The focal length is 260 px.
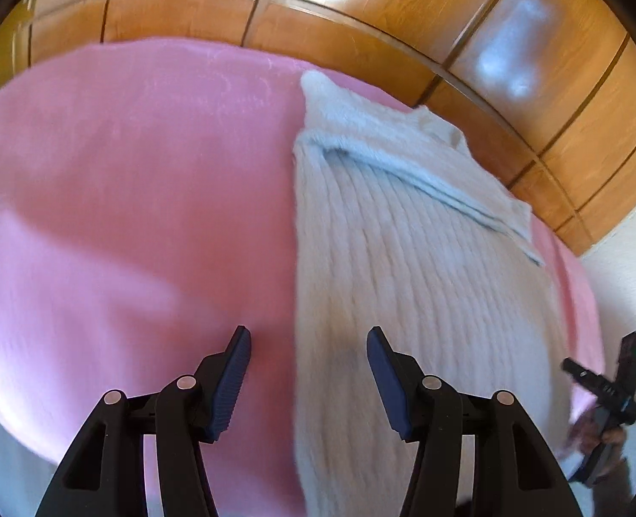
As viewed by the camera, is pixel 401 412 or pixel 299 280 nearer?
pixel 401 412

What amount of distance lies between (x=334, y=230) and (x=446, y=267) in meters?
0.11

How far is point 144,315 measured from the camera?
10.4 centimetres

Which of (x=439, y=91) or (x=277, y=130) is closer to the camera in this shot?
(x=277, y=130)

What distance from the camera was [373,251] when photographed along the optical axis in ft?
0.60

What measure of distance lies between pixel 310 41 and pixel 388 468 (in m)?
0.59

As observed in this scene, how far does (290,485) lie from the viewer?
0.288ft

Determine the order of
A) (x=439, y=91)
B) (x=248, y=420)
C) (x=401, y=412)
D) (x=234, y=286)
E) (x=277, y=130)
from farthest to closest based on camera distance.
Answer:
1. (x=439, y=91)
2. (x=277, y=130)
3. (x=234, y=286)
4. (x=248, y=420)
5. (x=401, y=412)

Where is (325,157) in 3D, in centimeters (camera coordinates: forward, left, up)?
(21.9, -0.7, 8.8)

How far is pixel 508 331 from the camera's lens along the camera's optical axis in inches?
7.99

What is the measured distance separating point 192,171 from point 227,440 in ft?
0.55

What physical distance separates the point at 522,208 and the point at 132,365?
1.776 feet

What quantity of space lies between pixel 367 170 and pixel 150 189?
0.605 feet

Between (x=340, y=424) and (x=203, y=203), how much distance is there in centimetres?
14.9

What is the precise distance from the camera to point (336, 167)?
0.22m

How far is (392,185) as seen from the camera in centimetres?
24.1

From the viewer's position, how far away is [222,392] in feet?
0.24

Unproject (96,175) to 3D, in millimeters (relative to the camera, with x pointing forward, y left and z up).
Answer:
(128, 153, 60)

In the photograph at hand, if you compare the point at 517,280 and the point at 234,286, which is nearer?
the point at 234,286

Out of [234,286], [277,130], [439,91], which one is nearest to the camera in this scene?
[234,286]

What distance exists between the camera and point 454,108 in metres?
0.46

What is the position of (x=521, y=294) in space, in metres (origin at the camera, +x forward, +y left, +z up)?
(0.249, -0.250, -0.041)

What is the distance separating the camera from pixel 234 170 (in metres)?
0.18
